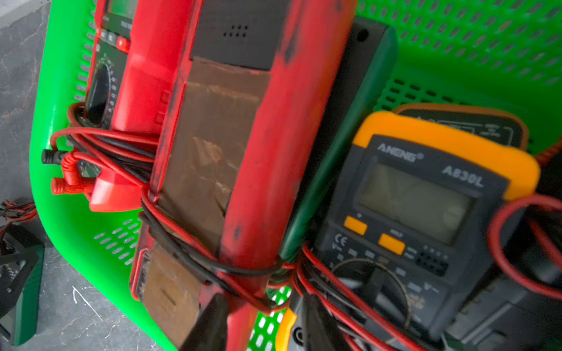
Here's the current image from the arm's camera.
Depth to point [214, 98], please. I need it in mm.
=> Approx. 98 millimetres.
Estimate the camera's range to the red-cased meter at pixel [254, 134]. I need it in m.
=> Approx. 0.087 metres.
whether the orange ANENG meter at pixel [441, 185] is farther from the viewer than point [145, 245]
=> No.
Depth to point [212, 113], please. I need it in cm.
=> Approx. 9.9 centimetres.
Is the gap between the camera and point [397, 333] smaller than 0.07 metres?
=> No.
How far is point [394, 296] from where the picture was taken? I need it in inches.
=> Approx. 4.0 inches.
